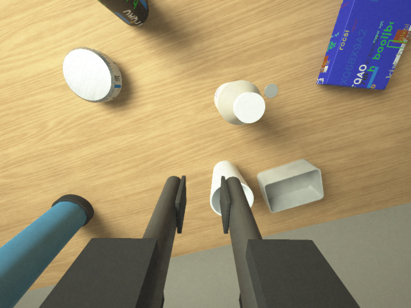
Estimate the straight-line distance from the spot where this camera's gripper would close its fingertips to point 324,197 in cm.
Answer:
43.7

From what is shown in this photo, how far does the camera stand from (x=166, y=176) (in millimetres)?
383

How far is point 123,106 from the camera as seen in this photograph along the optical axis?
12.78 inches

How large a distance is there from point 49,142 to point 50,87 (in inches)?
4.60

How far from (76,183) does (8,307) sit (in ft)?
0.72

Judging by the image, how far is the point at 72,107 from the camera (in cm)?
32.5

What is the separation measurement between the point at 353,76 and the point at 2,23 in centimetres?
59.6

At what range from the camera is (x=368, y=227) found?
135.0 cm

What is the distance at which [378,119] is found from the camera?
0.34m

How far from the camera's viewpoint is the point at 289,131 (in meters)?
0.34

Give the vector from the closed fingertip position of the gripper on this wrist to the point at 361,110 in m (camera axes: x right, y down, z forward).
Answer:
(0.314, -0.108, 0.229)

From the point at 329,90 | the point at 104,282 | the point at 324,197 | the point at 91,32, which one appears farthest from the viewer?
the point at 324,197

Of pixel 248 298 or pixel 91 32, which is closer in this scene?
pixel 248 298

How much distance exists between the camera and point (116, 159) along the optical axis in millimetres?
367

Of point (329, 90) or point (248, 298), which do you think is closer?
point (248, 298)

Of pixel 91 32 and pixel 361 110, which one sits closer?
pixel 91 32

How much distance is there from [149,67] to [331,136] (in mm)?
391

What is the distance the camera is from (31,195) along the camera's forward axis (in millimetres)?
403

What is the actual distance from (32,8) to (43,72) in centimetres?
9.5

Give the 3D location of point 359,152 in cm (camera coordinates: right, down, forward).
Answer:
(34.0, -0.2, 36.3)

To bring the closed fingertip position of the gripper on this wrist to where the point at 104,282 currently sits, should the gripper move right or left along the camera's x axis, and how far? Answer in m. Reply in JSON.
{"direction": "left", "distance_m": 0.022}

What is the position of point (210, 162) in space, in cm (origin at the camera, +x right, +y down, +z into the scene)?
(1.2, 2.0, 37.1)

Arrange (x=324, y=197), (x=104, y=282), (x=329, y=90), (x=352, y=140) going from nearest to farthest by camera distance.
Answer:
(x=104, y=282), (x=329, y=90), (x=352, y=140), (x=324, y=197)

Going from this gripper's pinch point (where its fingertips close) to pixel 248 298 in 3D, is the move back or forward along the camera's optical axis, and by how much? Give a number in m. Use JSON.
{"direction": "back", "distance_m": 0.056}

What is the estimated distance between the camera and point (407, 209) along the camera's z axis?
1.28 m

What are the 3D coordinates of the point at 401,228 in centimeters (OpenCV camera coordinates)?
(161.0, 61.1, 135.3)

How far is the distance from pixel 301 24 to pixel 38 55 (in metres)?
0.46
